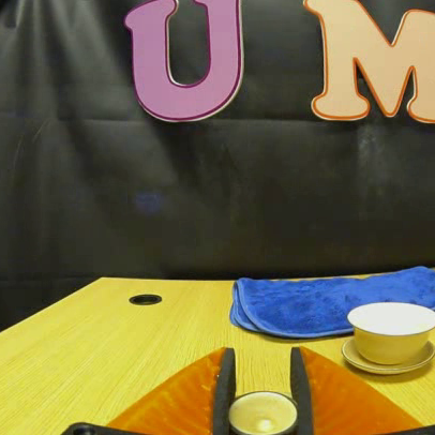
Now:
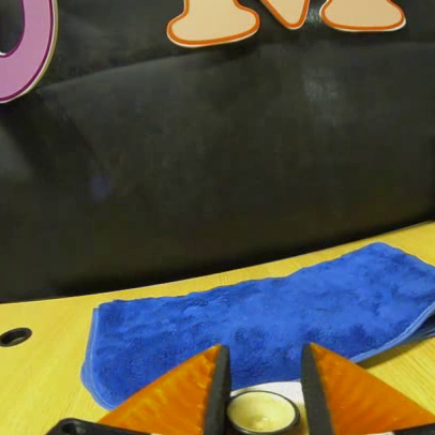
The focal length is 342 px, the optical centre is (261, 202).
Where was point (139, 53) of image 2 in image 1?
[286, 113]
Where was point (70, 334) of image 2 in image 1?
[199, 301]
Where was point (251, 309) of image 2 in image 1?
[347, 289]
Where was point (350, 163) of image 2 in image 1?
[408, 214]
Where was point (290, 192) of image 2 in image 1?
[366, 228]
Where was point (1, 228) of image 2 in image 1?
[139, 217]
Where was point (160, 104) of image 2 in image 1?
[293, 153]
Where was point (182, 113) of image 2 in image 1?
[307, 162]
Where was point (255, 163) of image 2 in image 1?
[347, 205]
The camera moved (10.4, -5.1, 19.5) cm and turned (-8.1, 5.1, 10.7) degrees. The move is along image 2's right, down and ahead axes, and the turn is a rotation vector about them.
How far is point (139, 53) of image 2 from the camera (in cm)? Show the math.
Match in image 1: (286, 113)
Lens distortion: too large to triangulate
Estimated depth ≈ 37.9 cm
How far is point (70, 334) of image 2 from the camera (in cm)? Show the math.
Match in image 1: (199, 301)
Lens distortion: too large to triangulate
Estimated depth ≈ 32.4 cm
